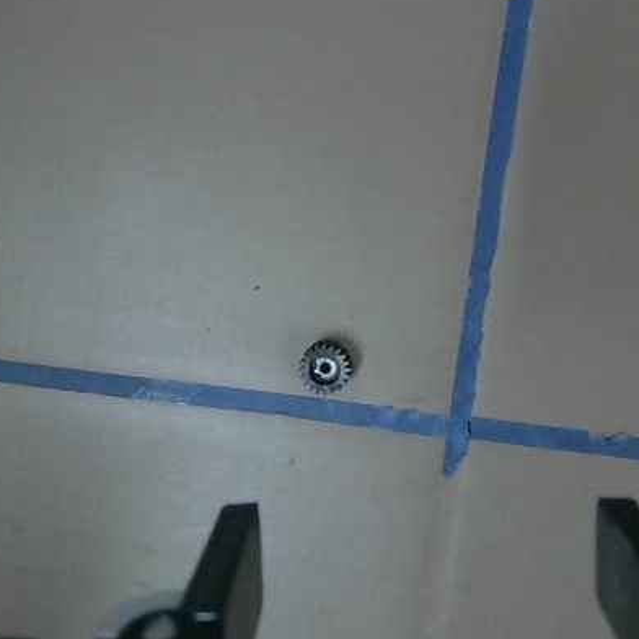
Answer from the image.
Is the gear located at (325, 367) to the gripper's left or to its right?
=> left
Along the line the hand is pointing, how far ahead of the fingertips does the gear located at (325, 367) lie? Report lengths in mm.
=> ~163 mm
